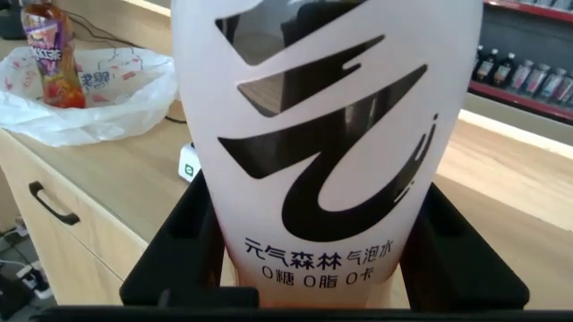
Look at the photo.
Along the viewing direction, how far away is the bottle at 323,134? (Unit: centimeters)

approx. 5.8cm

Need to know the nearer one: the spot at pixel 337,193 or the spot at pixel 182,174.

the spot at pixel 337,193

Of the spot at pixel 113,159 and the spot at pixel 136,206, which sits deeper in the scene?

the spot at pixel 113,159

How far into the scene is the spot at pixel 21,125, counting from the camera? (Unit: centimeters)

approx. 39.7cm

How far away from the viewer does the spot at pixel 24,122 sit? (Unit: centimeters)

approx. 39.8cm

